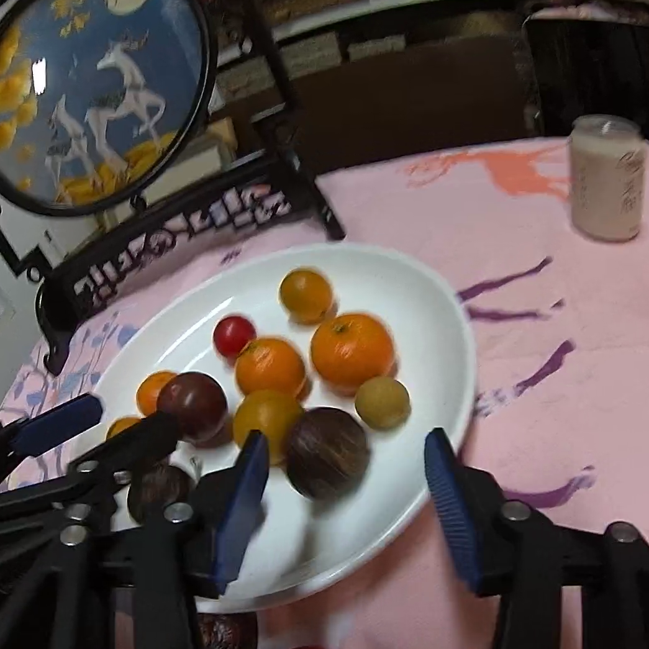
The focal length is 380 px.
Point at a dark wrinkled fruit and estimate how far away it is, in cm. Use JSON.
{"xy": [325, 444], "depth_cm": 15.8}
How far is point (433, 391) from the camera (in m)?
0.184
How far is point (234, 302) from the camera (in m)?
0.299
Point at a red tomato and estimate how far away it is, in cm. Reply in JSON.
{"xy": [235, 330], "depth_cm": 24.2}
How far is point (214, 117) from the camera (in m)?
0.986
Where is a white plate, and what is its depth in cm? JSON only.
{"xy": [300, 548], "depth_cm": 15.2}
